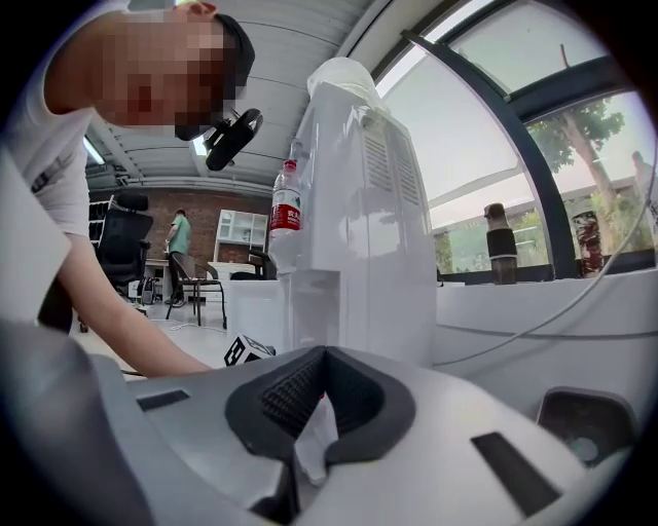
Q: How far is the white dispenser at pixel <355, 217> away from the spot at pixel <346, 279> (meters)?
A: Approximately 0.088 m.
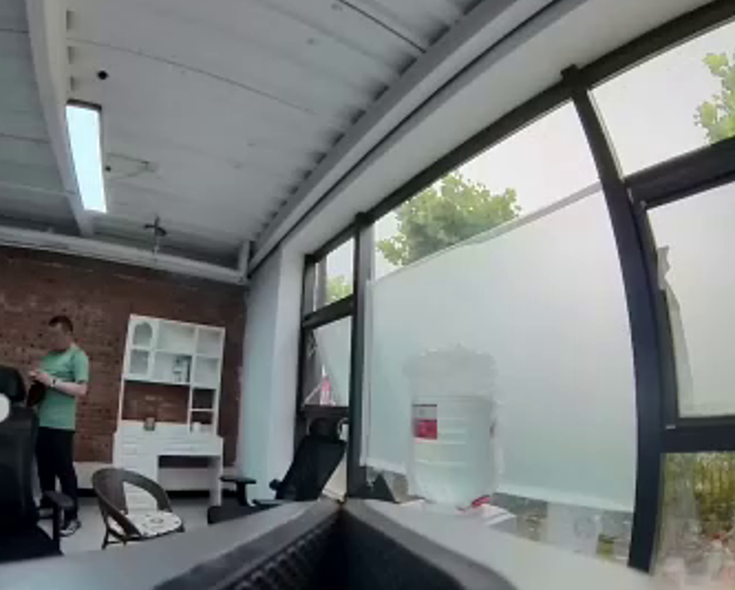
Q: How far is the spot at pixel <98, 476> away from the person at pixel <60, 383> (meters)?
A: Approximately 0.950 m.
